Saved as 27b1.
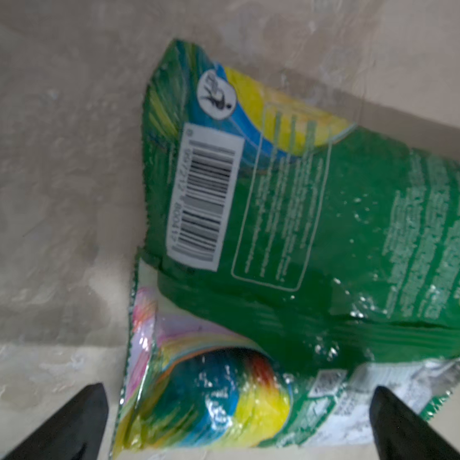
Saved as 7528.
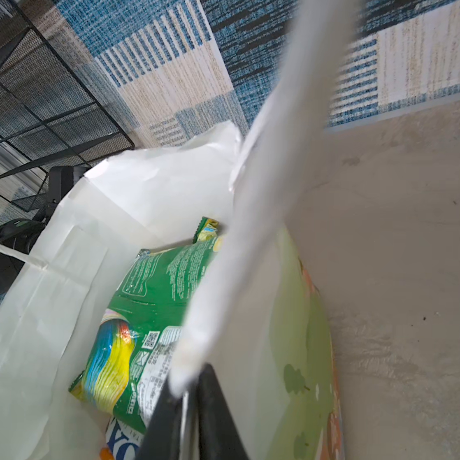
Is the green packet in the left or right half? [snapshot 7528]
Left.
